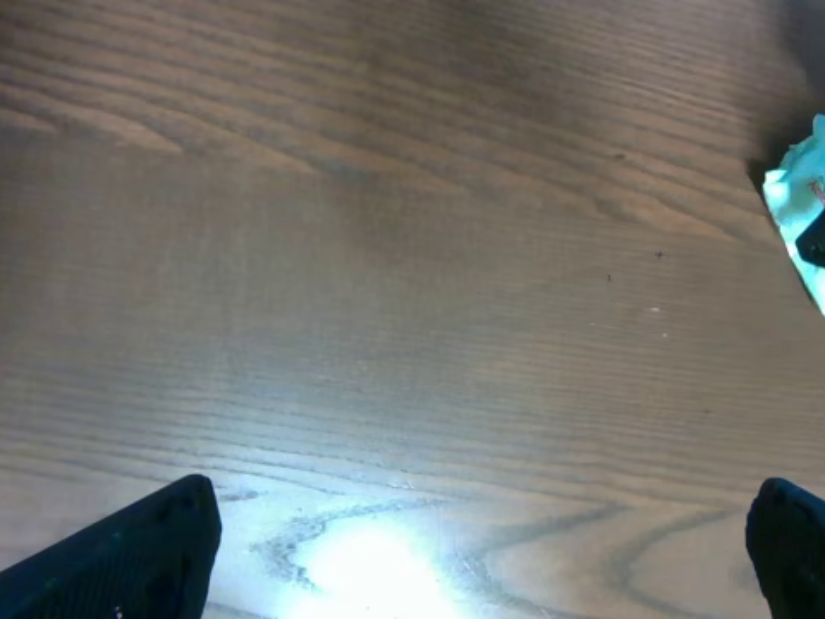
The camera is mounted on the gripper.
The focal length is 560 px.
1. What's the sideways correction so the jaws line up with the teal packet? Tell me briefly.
Probably 8.5 in right.
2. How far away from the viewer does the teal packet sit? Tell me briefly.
About 13.9 in.
